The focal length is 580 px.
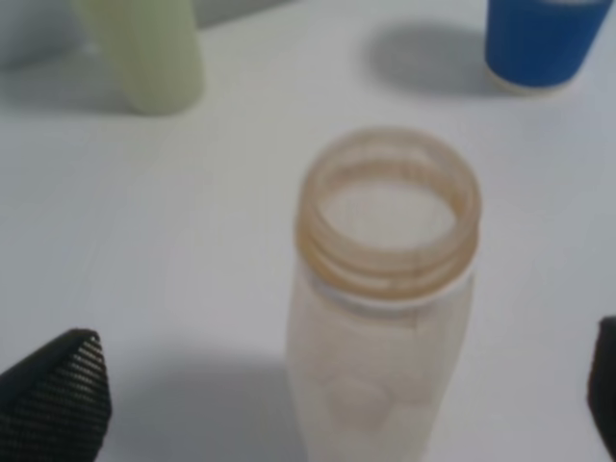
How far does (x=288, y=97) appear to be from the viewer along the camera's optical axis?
1.078ft

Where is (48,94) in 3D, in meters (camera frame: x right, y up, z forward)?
(-0.145, 0.074, 0.331)

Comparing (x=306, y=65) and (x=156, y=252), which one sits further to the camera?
(x=306, y=65)

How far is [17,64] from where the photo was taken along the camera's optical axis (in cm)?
35.3

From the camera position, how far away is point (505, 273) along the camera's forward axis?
0.243 metres

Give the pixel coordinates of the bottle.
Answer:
[385,290]

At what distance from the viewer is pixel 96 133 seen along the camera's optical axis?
309mm

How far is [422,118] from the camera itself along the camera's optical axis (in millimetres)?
315

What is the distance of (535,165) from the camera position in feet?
0.955

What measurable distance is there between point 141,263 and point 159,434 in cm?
7.7

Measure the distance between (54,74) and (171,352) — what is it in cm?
20.7

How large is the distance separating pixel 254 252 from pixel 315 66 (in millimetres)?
146

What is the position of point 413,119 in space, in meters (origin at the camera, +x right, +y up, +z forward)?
(0.057, 0.058, 0.314)

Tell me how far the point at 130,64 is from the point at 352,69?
12.6 centimetres

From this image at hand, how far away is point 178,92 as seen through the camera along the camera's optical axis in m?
0.319

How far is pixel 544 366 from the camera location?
8.46 inches

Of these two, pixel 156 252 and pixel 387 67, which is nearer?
pixel 156 252

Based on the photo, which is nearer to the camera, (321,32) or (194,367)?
(194,367)
